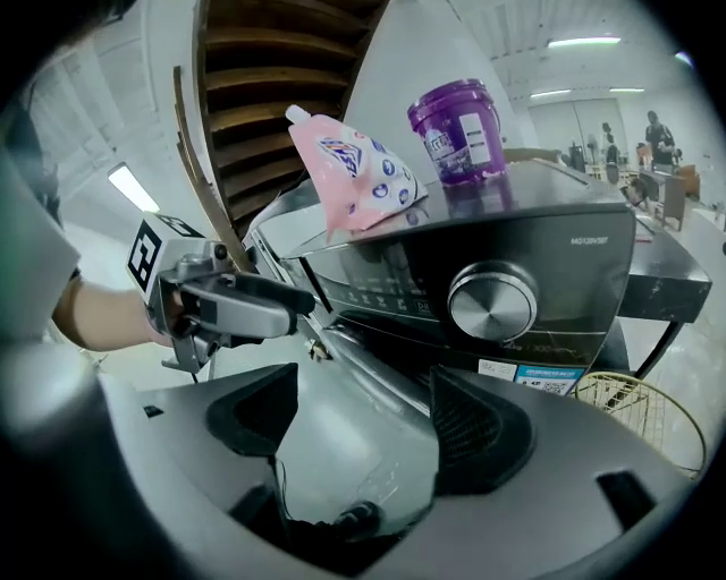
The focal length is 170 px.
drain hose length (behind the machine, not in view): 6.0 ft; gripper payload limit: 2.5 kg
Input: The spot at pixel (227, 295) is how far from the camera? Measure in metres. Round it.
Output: 0.10 metres.
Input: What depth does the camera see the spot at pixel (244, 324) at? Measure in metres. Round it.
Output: 0.10 metres.
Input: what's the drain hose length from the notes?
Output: 6.0 ft
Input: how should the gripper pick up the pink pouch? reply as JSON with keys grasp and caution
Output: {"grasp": "close gently across the pouch body, keeping it upright", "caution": "it's soft packaging, so don't squeeze hard or it may leak at the spout"}
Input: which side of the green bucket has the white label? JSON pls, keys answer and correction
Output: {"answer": "the white label is on the right side of the bucket as seen here", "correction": "the bucket is purple, not green"}
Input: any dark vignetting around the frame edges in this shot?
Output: yes, dark corners from the fisheye
